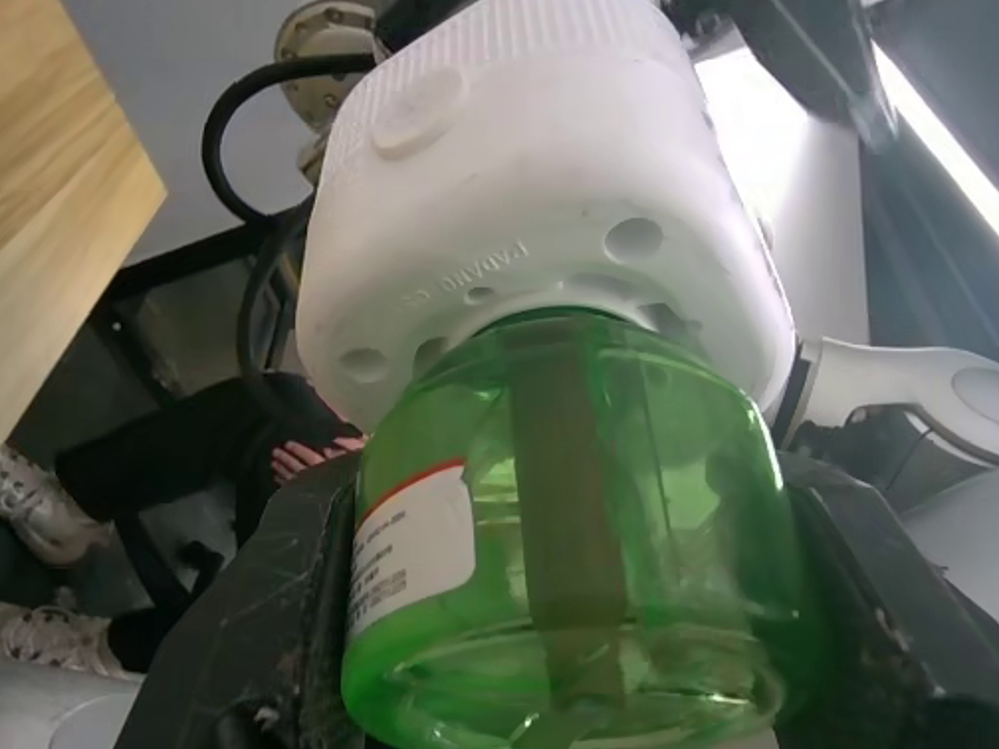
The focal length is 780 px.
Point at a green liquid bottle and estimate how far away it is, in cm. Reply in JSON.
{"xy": [579, 591], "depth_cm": 5.7}
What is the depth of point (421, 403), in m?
0.07
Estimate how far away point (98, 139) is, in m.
0.57
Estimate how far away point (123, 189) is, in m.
0.58
